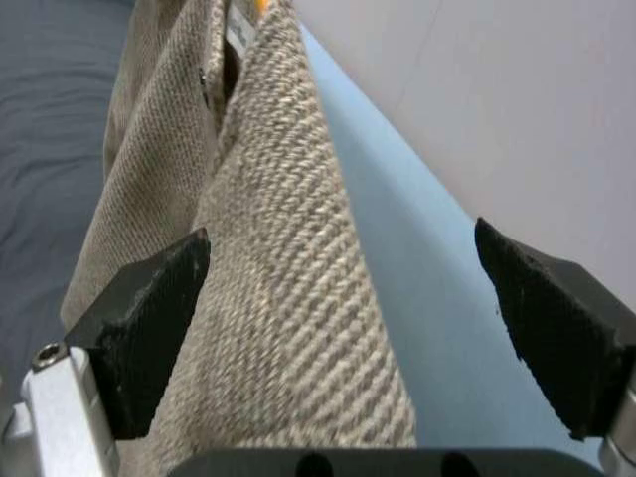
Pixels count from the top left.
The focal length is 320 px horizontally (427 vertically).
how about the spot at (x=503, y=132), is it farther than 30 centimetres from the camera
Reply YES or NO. YES
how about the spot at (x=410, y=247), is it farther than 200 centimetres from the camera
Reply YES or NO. NO
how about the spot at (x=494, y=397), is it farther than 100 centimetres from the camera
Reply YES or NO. NO
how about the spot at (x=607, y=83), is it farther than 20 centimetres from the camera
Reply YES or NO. YES
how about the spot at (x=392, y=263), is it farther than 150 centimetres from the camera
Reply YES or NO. NO
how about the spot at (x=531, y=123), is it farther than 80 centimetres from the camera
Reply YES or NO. NO
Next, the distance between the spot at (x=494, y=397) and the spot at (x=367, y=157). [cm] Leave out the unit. 42.0
